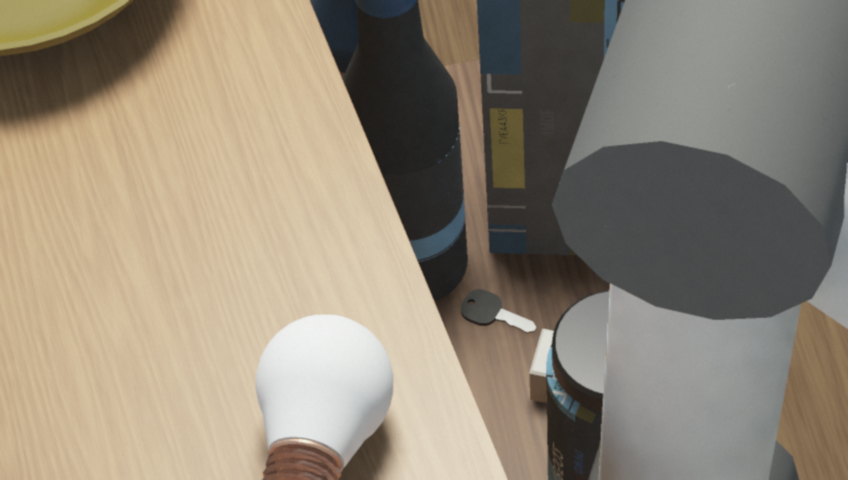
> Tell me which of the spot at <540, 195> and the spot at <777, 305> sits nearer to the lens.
spot at <777, 305>
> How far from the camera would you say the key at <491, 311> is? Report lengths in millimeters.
1181
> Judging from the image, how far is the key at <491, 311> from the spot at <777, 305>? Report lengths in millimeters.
531
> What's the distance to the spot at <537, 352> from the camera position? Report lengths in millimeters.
1135
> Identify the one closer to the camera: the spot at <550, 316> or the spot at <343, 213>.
spot at <343, 213>
